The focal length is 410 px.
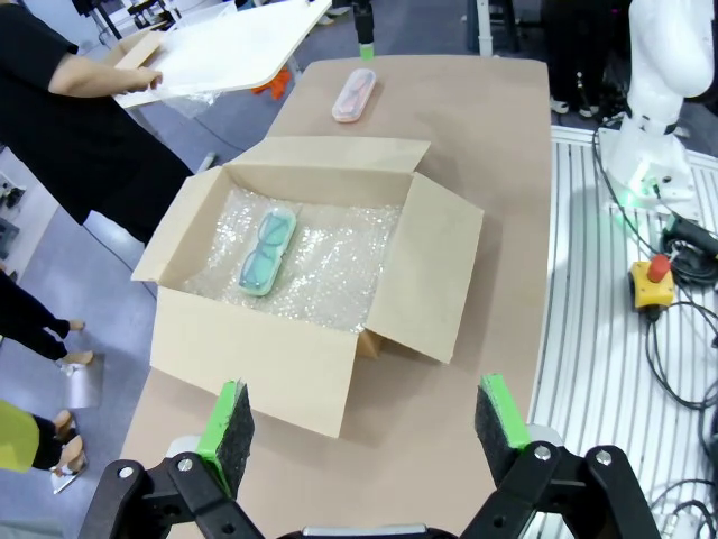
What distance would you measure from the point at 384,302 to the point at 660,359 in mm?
512

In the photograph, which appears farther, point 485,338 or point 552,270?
point 552,270

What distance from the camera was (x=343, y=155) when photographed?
0.644 m

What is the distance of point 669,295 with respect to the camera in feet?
1.828

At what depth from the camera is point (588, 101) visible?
1.669 m

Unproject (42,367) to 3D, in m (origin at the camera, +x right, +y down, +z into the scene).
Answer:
(-1.948, 0.565, 1.921)

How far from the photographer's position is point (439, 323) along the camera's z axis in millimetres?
497

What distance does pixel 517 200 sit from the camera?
622 mm

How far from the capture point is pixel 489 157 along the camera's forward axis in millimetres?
677

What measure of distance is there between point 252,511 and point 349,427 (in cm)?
18.5

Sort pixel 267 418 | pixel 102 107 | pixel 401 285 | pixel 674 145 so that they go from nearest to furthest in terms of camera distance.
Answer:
pixel 401 285
pixel 267 418
pixel 674 145
pixel 102 107

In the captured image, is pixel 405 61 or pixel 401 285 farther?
pixel 405 61

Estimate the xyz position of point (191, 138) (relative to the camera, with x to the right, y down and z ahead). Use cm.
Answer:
(-113.8, -93.1, 250.5)

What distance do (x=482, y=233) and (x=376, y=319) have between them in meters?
0.252

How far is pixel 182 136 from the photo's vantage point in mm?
2557

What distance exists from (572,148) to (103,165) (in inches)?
46.72

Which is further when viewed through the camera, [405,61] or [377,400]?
[405,61]

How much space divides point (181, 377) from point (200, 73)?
3.492ft

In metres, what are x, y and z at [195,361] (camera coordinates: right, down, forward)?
(-0.235, 0.123, 0.547)

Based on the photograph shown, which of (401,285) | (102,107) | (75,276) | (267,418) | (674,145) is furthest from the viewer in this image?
(75,276)

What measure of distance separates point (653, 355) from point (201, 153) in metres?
2.524

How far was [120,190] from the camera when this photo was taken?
0.994m

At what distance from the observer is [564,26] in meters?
1.415
